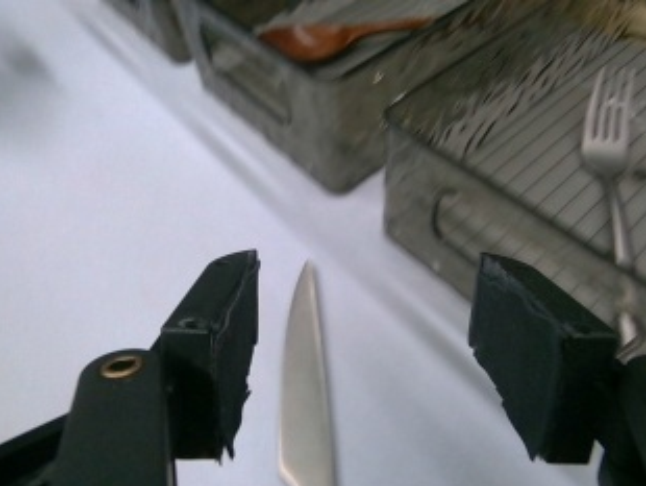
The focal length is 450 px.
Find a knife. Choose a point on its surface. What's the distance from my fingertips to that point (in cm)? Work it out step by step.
Where the fingertips would meet: at (356, 276), depth ≈ 11.2 cm
Knife: at (307, 386), depth ≈ 19.3 cm
Ahead = object depth − fingertip depth = 19.3 − 11.2 = 8.1 cm
Right of the fingertips ≈ -1.4 cm
Down from the fingertips ≈ 5.2 cm
Distance = √(ahead² + right² + down²) = √(8.1² + (-1.4)² + 5.2²) = 9.7 cm
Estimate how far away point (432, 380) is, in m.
0.193
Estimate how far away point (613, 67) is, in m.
0.299
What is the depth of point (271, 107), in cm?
25.3
